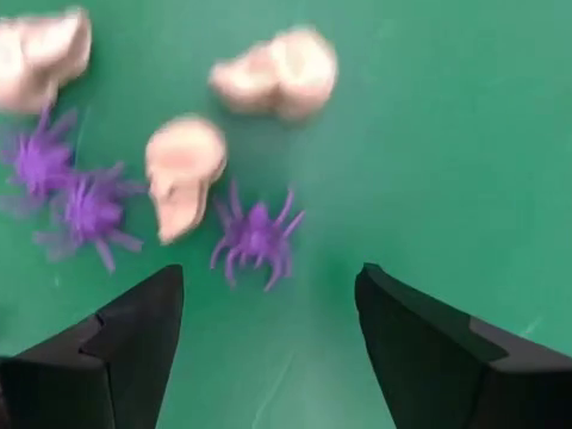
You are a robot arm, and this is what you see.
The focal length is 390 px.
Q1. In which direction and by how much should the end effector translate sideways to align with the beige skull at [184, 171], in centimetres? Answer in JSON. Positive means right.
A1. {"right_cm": -2.5}

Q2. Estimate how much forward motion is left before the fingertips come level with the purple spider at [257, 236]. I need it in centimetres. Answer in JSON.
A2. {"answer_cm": 2.0}

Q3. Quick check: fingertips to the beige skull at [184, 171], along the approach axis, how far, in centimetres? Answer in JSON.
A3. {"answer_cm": 1.4}

